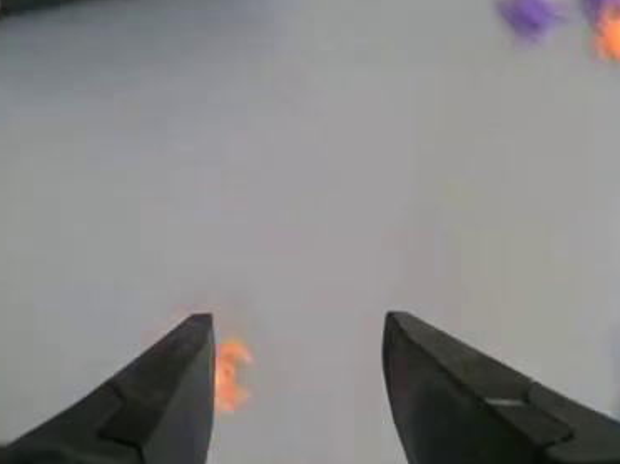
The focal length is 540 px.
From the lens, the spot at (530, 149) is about 253 mm away.
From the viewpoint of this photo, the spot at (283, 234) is 219 mm away.
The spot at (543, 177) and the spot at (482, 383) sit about 197 mm from each other.
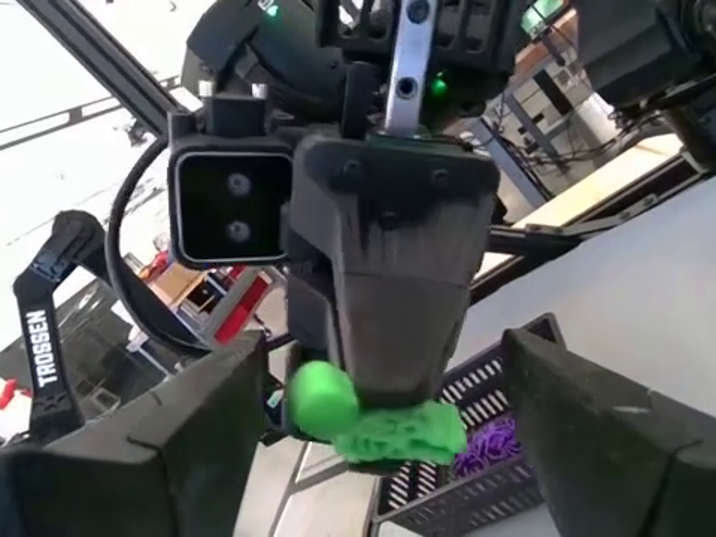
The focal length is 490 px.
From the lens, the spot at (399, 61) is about 131 mm away.
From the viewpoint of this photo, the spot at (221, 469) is 75 mm away.
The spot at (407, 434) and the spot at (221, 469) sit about 34 mm from each other.
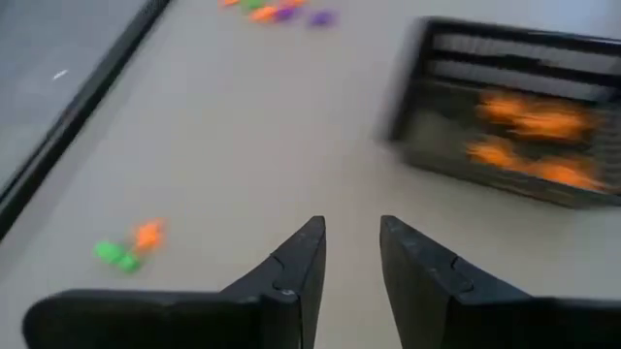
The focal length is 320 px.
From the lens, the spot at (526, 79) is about 237 mm away.
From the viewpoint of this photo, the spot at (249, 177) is 262 mm away.
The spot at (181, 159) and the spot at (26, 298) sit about 165 mm from each other.
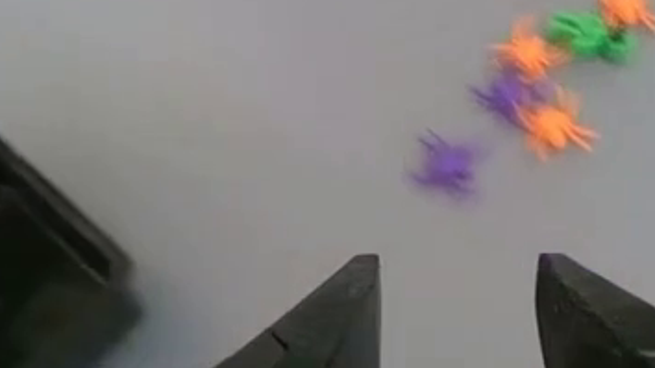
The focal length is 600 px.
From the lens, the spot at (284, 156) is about 252 mm away.
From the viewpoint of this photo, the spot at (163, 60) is 282 mm away.
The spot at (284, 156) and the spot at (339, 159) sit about 23 mm from each other.
